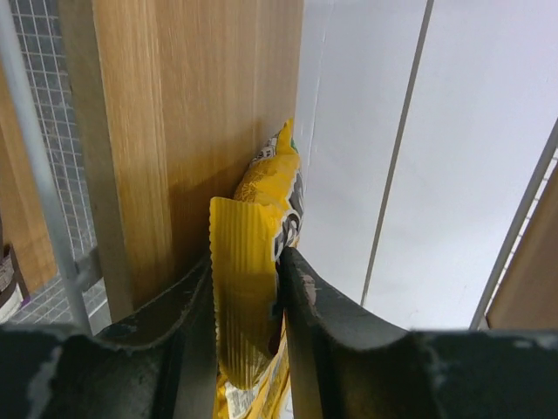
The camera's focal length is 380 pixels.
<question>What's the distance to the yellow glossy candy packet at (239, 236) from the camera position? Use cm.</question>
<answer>About 11.3 cm from the camera.</answer>
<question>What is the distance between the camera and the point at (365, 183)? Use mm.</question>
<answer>The point at (365, 183) sits about 435 mm away.</answer>
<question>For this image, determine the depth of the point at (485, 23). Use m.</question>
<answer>I'd say 0.351 m.</answer>
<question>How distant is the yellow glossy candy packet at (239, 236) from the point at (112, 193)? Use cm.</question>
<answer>Straight line: 4.1 cm.</answer>
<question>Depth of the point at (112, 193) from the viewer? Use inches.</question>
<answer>3.3 in.</answer>
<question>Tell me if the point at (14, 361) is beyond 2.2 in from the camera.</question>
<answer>no</answer>
